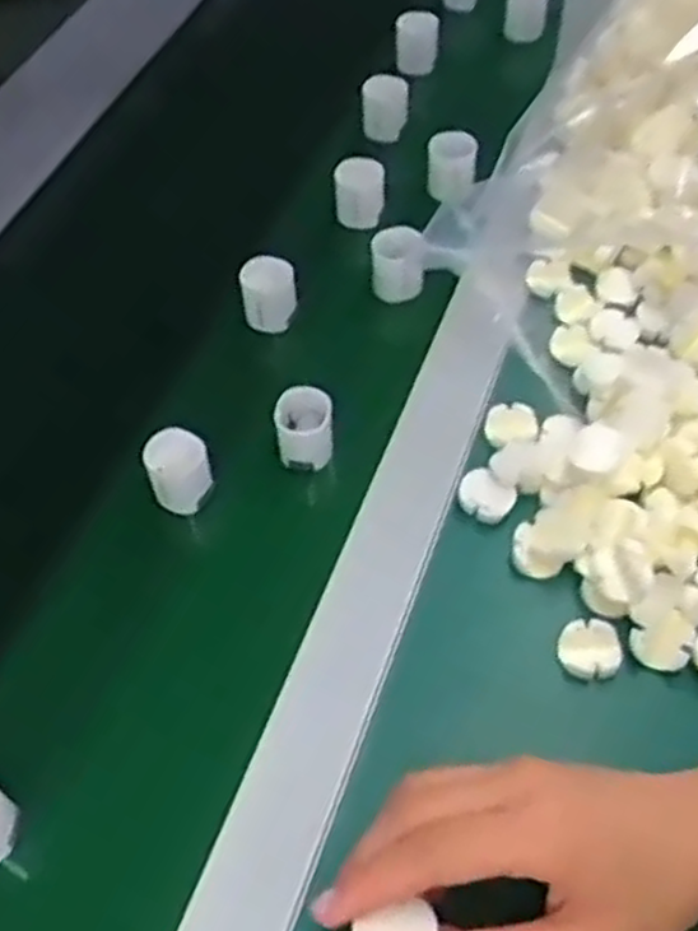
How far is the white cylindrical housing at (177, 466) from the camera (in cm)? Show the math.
Endpoints: (177, 427), (177, 516)
Actual size ≈ 4.6 cm
Apparent size = 516 - 427 = 89 px
Focal length ≈ 970 px
Depth = focal length * actual size / apparent size = 970 * 4.6 / 89 = 50.1 cm
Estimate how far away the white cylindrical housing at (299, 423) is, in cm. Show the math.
Endpoints: (303, 385), (303, 470)
Actual size ≈ 4.5 cm
Apparent size = 470 - 385 = 85 px
Depth = focal length * actual size / apparent size = 970 * 4.5 / 85 = 51.4 cm
